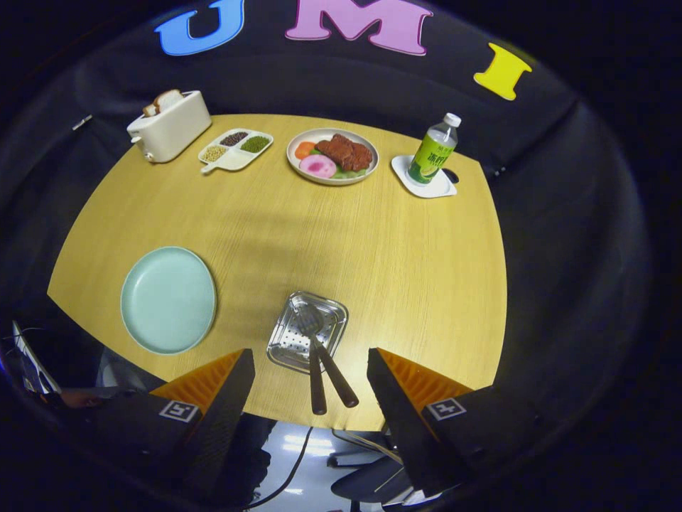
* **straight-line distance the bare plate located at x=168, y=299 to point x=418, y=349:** 0.43 m.
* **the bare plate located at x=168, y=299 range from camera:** 0.31 m.
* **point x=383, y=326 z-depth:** 0.34 m.
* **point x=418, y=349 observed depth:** 0.33 m.
